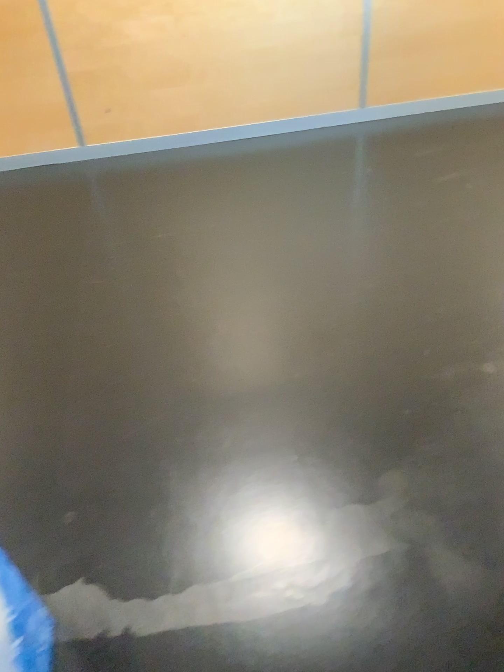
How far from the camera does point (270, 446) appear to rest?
1617 mm

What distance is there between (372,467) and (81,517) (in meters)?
0.80

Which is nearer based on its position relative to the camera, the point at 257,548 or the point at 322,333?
the point at 257,548

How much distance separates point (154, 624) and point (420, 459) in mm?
803

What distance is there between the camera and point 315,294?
2133mm

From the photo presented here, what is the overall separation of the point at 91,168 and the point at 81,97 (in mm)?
372

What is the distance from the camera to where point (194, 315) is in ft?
6.86

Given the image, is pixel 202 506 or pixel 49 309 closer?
pixel 202 506

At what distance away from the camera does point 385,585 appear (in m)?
1.29

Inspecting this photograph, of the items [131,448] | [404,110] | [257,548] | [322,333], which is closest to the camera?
[257,548]

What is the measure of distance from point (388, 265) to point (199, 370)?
0.91 m

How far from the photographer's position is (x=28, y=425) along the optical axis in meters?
1.74

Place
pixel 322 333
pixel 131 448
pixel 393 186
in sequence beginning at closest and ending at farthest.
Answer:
pixel 131 448, pixel 322 333, pixel 393 186

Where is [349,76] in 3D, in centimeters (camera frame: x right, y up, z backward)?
(56, 144, -317)

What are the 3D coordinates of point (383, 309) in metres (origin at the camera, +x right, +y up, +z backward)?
(0.48, 0.07, -2.04)

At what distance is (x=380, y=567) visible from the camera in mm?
1326

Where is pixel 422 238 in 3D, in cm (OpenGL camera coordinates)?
(73, 38, -237)

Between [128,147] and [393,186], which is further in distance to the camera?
[128,147]

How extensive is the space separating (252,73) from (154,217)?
42.3 inches

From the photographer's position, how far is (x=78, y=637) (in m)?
1.26

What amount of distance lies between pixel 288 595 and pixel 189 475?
43cm

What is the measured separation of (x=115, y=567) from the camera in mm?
1373

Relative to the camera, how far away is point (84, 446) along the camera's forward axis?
1.66 meters
